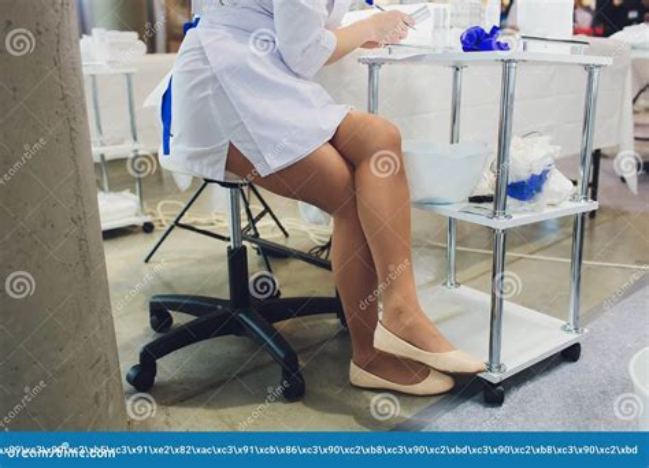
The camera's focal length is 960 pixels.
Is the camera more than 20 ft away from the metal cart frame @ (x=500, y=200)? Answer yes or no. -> no
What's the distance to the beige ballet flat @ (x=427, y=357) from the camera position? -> 6.8 ft
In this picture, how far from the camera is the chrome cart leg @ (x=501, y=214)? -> 6.9 ft
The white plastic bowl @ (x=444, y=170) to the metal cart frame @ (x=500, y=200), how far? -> 0.5 ft
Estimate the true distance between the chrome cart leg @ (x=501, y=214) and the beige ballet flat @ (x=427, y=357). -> 1.2 ft
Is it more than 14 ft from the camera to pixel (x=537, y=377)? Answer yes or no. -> no
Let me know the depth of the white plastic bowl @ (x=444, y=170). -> 7.2 ft
